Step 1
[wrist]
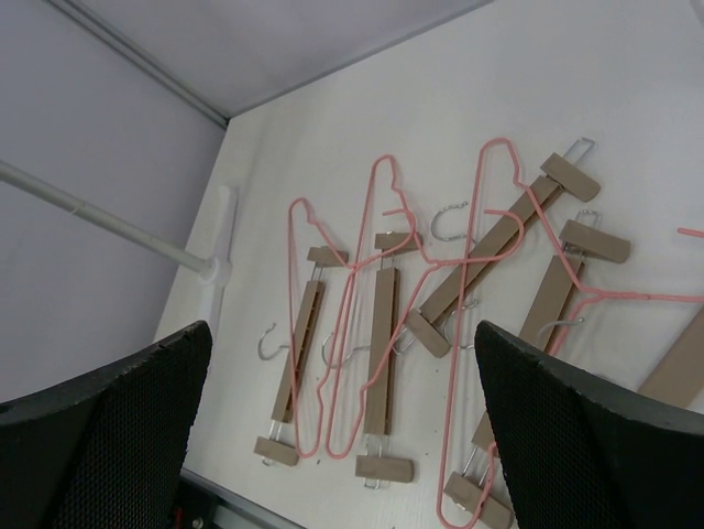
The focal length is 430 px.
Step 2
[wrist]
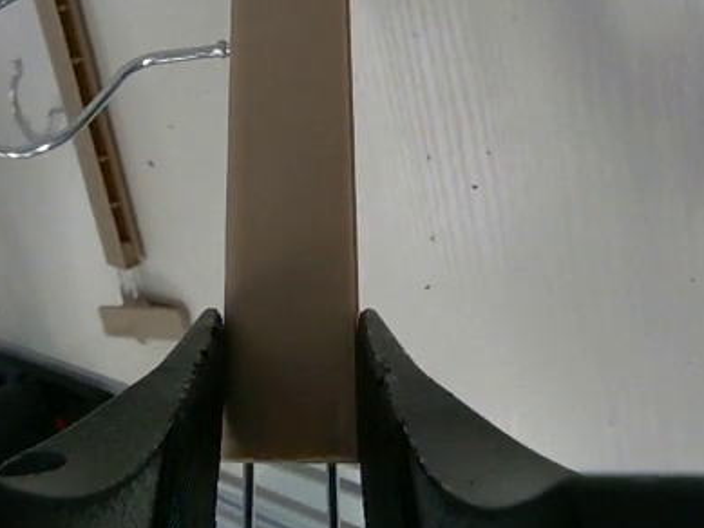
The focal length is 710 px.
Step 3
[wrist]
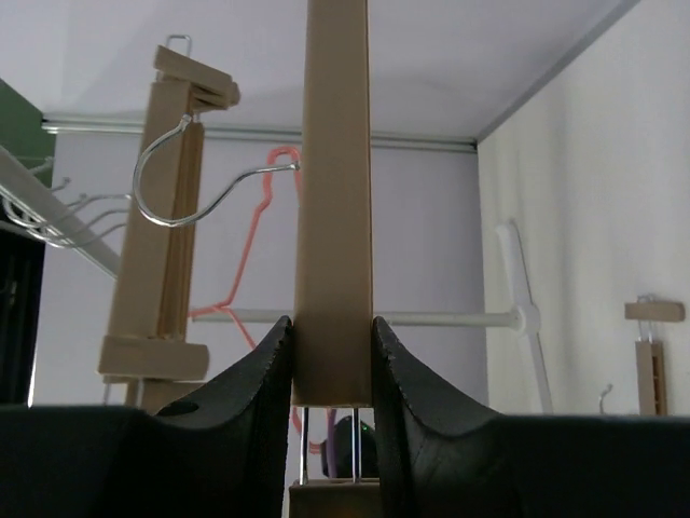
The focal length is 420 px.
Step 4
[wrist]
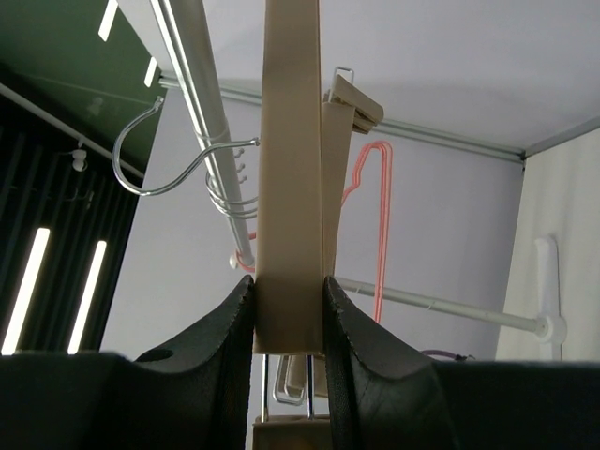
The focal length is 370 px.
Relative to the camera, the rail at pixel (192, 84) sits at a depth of 0.167 m.
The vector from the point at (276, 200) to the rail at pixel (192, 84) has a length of 0.069 m.
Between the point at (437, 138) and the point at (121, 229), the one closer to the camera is the point at (437, 138).
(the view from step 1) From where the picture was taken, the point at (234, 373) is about 0.647 m away.
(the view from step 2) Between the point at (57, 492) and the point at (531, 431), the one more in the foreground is the point at (57, 492).
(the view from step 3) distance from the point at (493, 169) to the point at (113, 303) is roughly 0.813 m
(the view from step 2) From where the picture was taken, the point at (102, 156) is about 0.382 m away.
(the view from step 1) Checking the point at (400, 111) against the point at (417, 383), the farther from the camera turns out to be the point at (400, 111).
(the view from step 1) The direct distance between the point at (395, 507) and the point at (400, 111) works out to 0.513 m.
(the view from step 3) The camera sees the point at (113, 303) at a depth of 0.239 m.
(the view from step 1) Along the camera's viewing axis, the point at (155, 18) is 0.804 m out.
